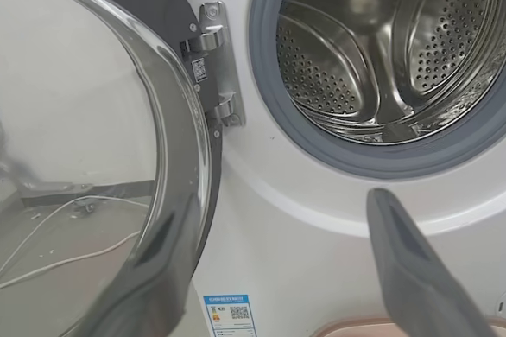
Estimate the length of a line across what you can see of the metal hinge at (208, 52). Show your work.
Physical size ≈ 13.0 cm
Opposite edges: (200, 6), (222, 125)
Size in pixels = √((222 − 200)² + (125 − 6)²) = 121 px
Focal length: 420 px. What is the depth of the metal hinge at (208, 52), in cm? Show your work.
Distance from the camera = focal length × physical size ÷ size in pixels = 420 × 13.0 ÷ 121 = 45.1 cm
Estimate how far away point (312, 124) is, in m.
0.528
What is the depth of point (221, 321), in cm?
65.4
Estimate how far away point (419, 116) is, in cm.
52.5
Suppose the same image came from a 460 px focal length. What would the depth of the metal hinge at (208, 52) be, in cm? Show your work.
Distance from the camera = focal length × physical size ÷ size in pixels = 460 × 13.0 ÷ 121 = 49.4 cm
